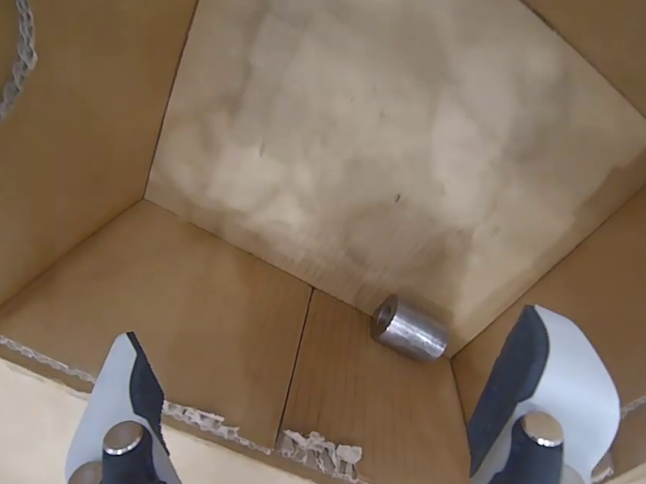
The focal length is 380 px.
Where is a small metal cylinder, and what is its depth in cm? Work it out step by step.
Position in the image: (409, 338)
Opposite edges: (375, 311), (444, 353)
Size in pixels = √((444 - 375)² + (353 - 311)²) = 81 px
Real size ≈ 6.2 cm
Distance from the camera = focal length · real size / size in pixels = 380 · 6.2 / 81 = 29.1 cm
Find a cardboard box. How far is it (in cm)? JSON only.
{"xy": [74, 79], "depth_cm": 14.2}
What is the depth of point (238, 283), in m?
0.262
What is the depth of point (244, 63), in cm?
22.0
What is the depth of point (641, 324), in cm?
20.2
